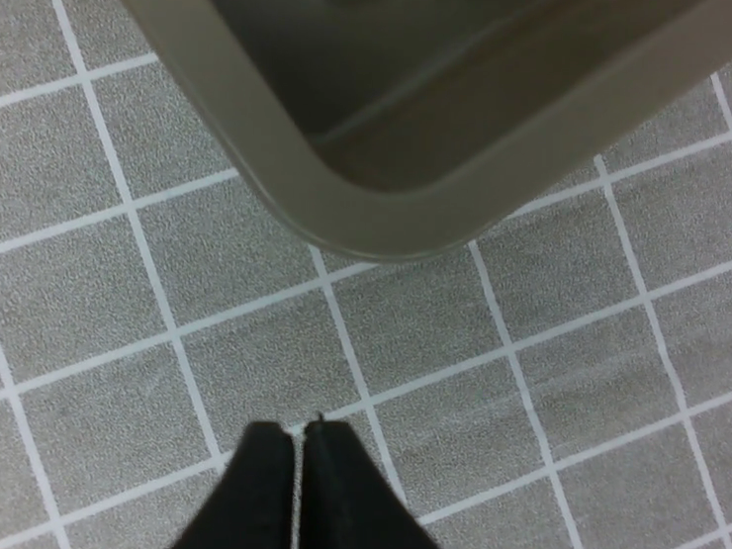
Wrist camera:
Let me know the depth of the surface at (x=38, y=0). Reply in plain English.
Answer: Around 0.249 meters.
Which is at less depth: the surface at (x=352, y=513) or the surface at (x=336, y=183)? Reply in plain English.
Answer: That's the surface at (x=352, y=513).
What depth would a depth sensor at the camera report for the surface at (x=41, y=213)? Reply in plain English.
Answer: Roughly 0.246 meters.
